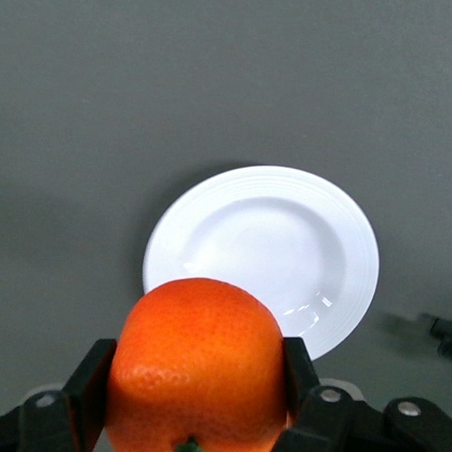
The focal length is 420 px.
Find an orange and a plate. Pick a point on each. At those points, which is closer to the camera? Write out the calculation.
Orange: pixel (196, 376), depth ≈ 12.9 cm
Plate: pixel (278, 233), depth ≈ 40.6 cm
Depths: 12.9 < 40.6
Answer: orange
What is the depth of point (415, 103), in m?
0.374
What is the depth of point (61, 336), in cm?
45.0
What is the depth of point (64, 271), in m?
0.423
